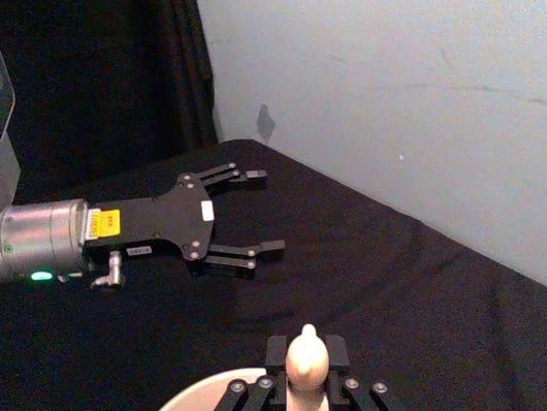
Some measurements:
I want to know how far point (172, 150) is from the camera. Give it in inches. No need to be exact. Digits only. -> 39
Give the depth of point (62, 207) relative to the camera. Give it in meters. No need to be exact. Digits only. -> 0.30
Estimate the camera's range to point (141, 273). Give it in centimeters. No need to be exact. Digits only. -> 48
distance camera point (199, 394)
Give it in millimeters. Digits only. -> 254
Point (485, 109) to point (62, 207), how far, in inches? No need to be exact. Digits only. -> 15
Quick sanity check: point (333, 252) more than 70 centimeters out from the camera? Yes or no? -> no
